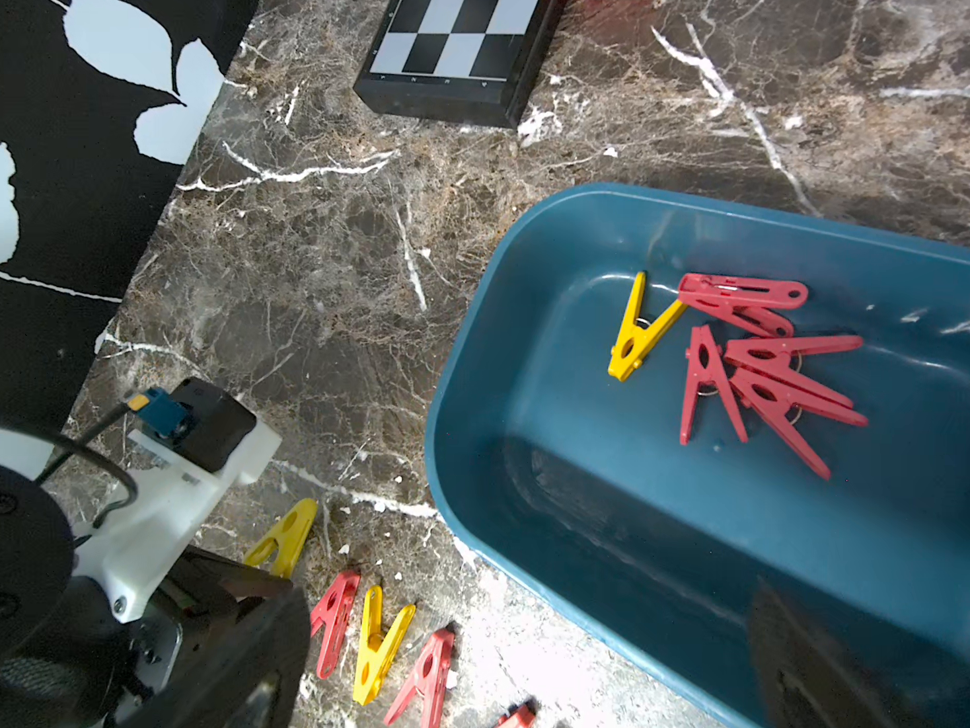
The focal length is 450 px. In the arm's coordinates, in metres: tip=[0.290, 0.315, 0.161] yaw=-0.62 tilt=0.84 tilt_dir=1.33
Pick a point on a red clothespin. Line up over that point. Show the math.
Red clothespin: pixel (332, 612)
Going straight down, the gripper lands at: (637, 549)
Offset right in the image ≈ -0.183 m
Offset up in the image ≈ -0.040 m
Image right, in the arm's axes = (cos(yaw), sin(yaw)) = (cos(-0.62), sin(-0.62)) = (0.814, -0.581)
Image up, in the arm's axes = (-sin(yaw), cos(yaw)) = (0.581, 0.814)
Move = offset right * image right + offset up * image up = -0.183 * (0.814, -0.581) + (-0.040) * (0.581, 0.814) = (-0.172, 0.074) m
Goal = tip + move = (0.290, 0.315) + (-0.172, 0.074) = (0.118, 0.389) m
Distance to move = sqrt((-0.172)^2 + 0.074^2) = 0.187 m
Lined up before the move (within 0.02 m)? 0.187 >= 0.02, so no
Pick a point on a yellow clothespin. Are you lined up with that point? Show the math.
Yellow clothespin: pixel (635, 339)
Going straight down, the gripper lands at: (637, 549)
Offset right in the image ≈ 0.008 m
Offset up in the image ≈ 0.098 m
Image right, in the arm's axes = (cos(yaw), sin(yaw)) = (cos(-0.62), sin(-0.62)) = (0.814, -0.581)
Image up, in the arm's axes = (-sin(yaw), cos(yaw)) = (0.581, 0.814)
Move = offset right * image right + offset up * image up = 0.008 * (0.814, -0.581) + 0.098 * (0.581, 0.814) = (0.063, 0.075) m
Goal = tip + move = (0.290, 0.315) + (0.063, 0.075) = (0.353, 0.390) m
Distance to move = sqrt(0.063^2 + 0.075^2) = 0.098 m
Lined up (within 0.02 m)? 0.098 >= 0.02, so no
